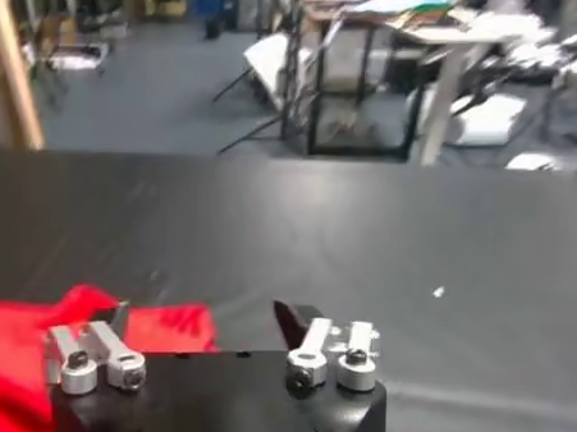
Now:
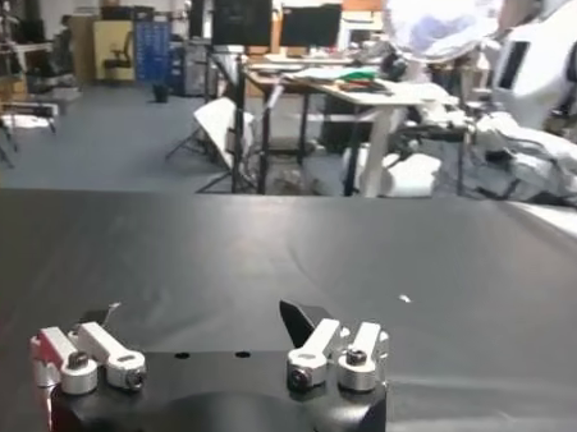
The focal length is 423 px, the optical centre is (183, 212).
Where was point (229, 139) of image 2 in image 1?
[280, 82]
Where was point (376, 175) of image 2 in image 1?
[442, 124]
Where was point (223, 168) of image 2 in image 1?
[273, 111]
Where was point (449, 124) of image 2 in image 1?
[535, 66]
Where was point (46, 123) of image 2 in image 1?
[94, 64]
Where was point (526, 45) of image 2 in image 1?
out of view
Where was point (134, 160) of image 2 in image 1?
[182, 103]
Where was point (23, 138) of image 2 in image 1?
[71, 81]
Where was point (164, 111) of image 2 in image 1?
[215, 49]
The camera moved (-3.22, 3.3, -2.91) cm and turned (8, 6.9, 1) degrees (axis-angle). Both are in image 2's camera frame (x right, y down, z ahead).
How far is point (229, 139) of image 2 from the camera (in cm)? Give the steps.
In image 1: (280, 82)
Lens distortion: small
Corrected for the turn = (280, 82) rotated by (-8, -6.9, -1) degrees = (224, 145)
Parallax in y = 145 - 139 = 6 px, too small to triangulate
Depth by eye ≈ 326.0 cm
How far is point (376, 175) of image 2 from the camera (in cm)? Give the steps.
In image 1: (442, 124)
Lens distortion: small
Corrected for the turn = (442, 124) rotated by (-8, -6.9, -1) degrees = (372, 184)
Parallax in y = 184 - 175 = 9 px, too small to triangulate
Depth by eye ≈ 160.6 cm
